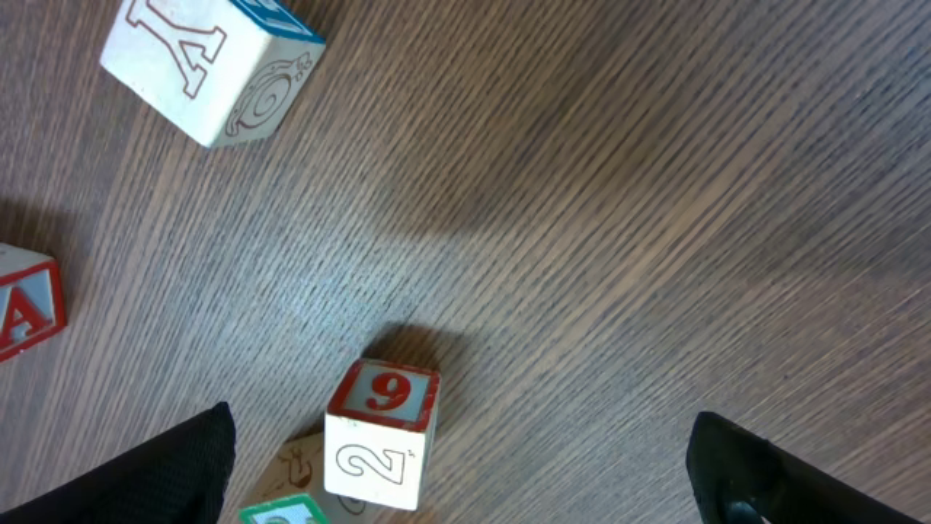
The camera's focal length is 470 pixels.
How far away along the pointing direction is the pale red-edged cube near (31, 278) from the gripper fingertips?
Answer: around 6.4 cm
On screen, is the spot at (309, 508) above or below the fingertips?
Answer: below
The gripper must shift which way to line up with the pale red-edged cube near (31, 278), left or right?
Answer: left
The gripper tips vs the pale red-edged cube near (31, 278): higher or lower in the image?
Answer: lower
